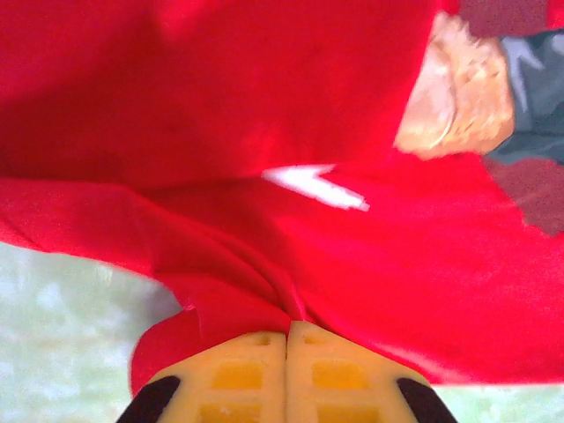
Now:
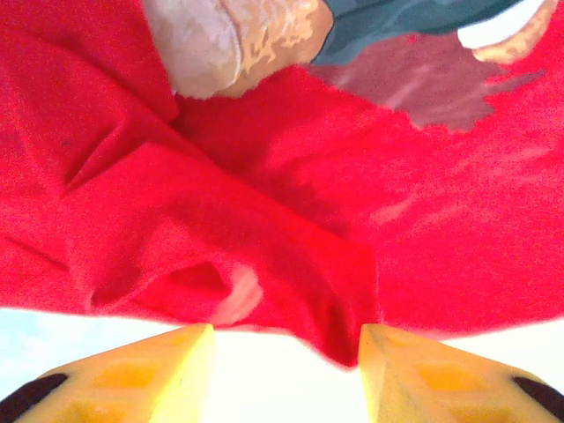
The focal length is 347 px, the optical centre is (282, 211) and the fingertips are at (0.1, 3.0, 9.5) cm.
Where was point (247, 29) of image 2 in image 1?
[461, 115]
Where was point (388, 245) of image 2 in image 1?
[466, 300]
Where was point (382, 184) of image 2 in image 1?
[483, 255]
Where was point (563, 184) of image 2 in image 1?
out of view
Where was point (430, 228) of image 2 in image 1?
[498, 296]
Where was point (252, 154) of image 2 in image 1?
[408, 200]
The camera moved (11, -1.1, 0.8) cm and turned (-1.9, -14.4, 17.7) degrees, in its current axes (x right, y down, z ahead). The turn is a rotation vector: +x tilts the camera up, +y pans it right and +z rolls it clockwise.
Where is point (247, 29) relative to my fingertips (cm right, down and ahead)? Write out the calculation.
Same point in image 1: (461, 115)
Lens distortion: small
Without the rotation = (461, 115) rotated by (1.9, 14.4, -17.7) degrees = (542, 10)
Parallax in x = 542 − 247 = 295 px
Pixels from centre = 542 − 282 = 260 px
Depth = (focal length × move right − pixels from centre × move ahead) ÷ parallax = (347 × 11 − 260 × 0.8) ÷ 295 = (3817 − 208) ÷ 295 = 3609 ÷ 295 = 12.2 cm
Right of the camera = (x − centre x) × depth ÷ focal length = (247 − 282) × 12.2 ÷ 347 = -1.2 cm
Down from the camera = (y − centre y) × depth ÷ focal length = (29 − 211) × 12.2 ÷ 347 = -6.4 cm
Offset = (right, down, depth) − fingertips = (-1.2, -6.4, 12.2) − (0.1, 3.0, 9.5) = (-1.3, -9.4, 2.7) cm
Between the fingers? no
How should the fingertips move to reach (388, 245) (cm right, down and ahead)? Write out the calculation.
Same point in image 1: (466, 300)
Lens distortion: small
Without the rotation = (466, 300) rotated by (1.9, 14.4, -17.7) degrees = (617, 218)
Parallax in x = 617 − 388 = 229 px
Pixels from centre = 617 − 282 = 335 px
Depth = (focal length × move right − pixels from centre × move ahead) ÷ parallax = (347 × 11 − 335 × 0.8) ÷ 229 = (3817 − 268) ÷ 229 = 3549 ÷ 229 = 15.5 cm
Right of the camera = (x − centre x) × depth ÷ focal length = (388 − 282) × 15.5 ÷ 347 = 4.7 cm
Down from the camera = (y − centre y) × depth ÷ focal length = (245 − 211) × 15.5 ÷ 347 = 1.5 cm
Offset = (right, down, depth) − fingertips = (4.7, 1.5, 15.5) − (0.1, 3.0, 9.5) = (4.6, -1.5, 6.0) cm
Between the fingers? no
